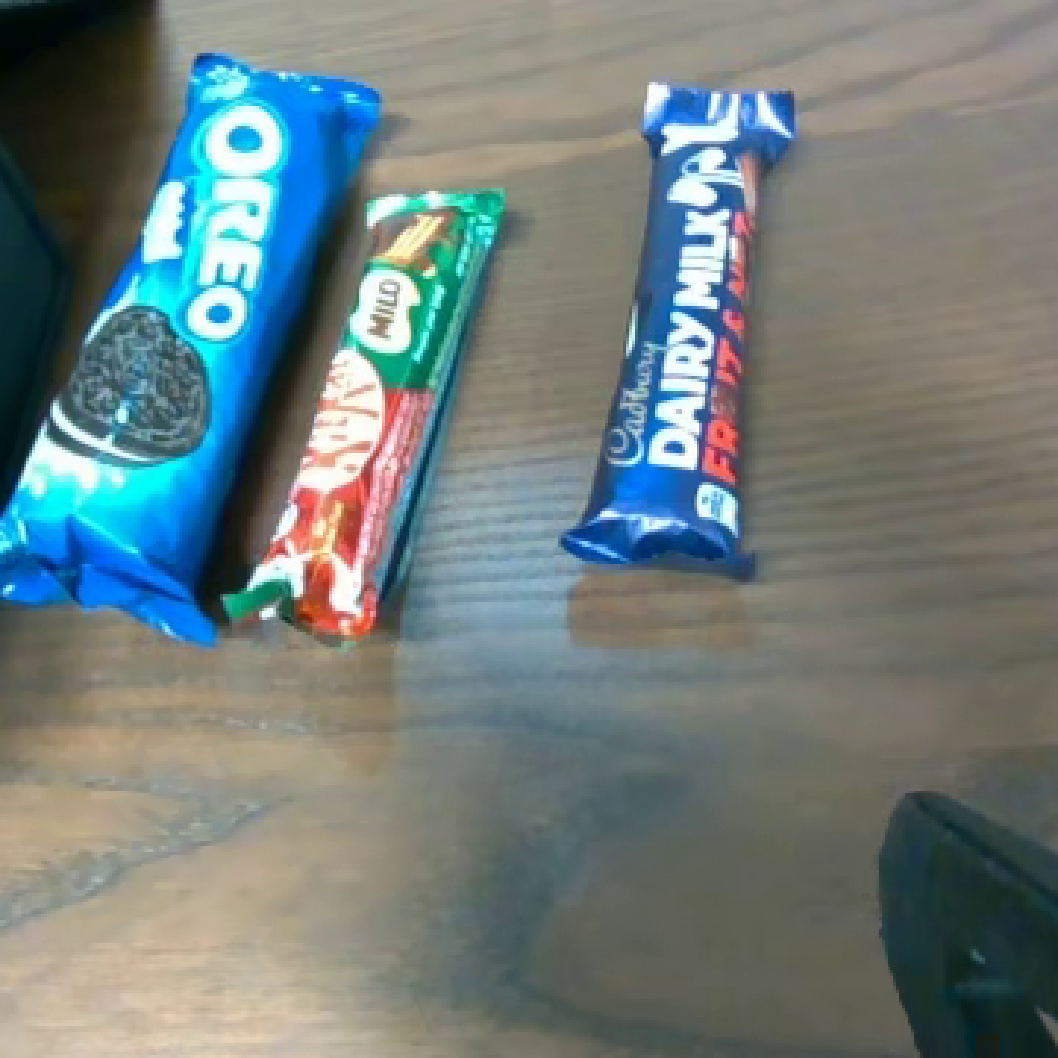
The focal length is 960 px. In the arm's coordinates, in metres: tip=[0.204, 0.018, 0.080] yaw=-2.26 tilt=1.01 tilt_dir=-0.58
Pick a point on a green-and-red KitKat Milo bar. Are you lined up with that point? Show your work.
Green-and-red KitKat Milo bar: at (330, 571)
Going straight down, the gripper lands at: (493, 994)
Offset right in the image ≈ -0.028 m
Offset up in the image ≈ 0.074 m
Image right, in the arm's axes = (cos(yaw), sin(yaw)) = (cos(-2.26), sin(-2.26)) = (-0.636, -0.772)
Image up, in the arm's axes = (-sin(yaw), cos(yaw)) = (0.772, -0.636)
Move = offset right × image right + offset up × image up = -0.028 × (-0.636, -0.772) + 0.074 × (0.772, -0.636) = (0.075, -0.025) m
New position = tip + move = (0.204, 0.018) + (0.075, -0.025) = (0.279, -0.007) m
Distance to move = √(0.075² + (-0.025)²) = 0.079 m
Lined up (within 0.02 m)? 0.079 ≥ 0.02, so no
